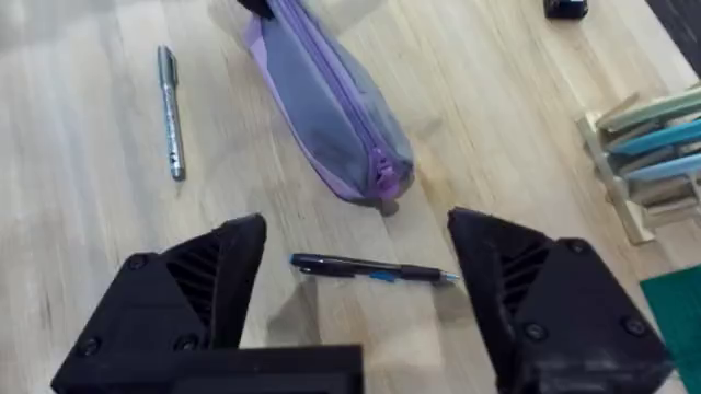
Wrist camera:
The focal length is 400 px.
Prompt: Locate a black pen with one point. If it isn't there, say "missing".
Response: column 372, row 269

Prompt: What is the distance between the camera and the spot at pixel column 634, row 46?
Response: 0.420m

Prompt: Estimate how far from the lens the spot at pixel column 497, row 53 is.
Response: 0.415m

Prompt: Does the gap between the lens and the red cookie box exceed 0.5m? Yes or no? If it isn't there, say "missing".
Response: missing

